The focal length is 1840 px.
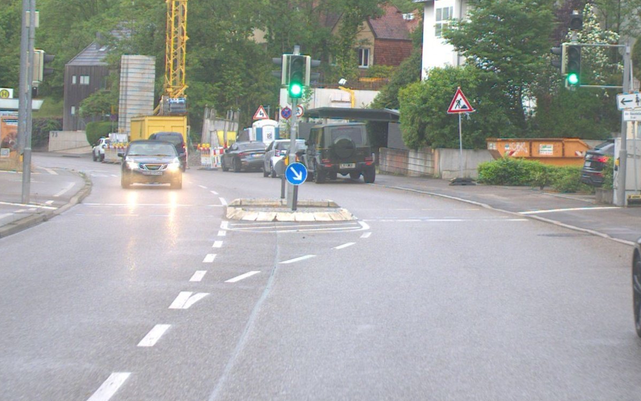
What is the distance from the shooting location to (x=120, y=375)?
11875 millimetres

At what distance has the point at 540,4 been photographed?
6381 cm

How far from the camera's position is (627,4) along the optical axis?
7163 centimetres

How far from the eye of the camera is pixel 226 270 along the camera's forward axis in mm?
20908

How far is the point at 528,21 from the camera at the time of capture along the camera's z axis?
209 ft

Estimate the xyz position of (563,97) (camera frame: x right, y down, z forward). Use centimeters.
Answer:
(859, -360, 6488)

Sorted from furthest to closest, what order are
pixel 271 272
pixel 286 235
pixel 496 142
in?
1. pixel 496 142
2. pixel 286 235
3. pixel 271 272

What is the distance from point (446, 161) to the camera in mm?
65176

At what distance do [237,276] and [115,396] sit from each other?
9.27 metres

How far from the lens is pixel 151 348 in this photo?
1316 cm

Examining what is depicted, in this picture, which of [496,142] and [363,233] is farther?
[496,142]

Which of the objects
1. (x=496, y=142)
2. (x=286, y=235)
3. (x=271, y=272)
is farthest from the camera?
(x=496, y=142)

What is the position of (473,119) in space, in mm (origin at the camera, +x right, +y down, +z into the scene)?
(5310, -2796, 63640)

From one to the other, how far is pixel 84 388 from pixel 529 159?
150 feet

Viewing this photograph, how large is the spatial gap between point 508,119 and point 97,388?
53.4 meters

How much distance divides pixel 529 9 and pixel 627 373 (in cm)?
5248

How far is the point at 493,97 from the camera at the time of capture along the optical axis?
64093 millimetres

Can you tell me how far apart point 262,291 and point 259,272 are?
2.36 meters

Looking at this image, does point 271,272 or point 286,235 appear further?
point 286,235

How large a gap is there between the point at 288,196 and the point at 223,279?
20.9 meters

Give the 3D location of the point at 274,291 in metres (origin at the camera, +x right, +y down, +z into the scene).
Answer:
(-0.45, 0.88, 17.95)

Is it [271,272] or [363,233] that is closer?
[271,272]

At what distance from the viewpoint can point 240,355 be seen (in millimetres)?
12830
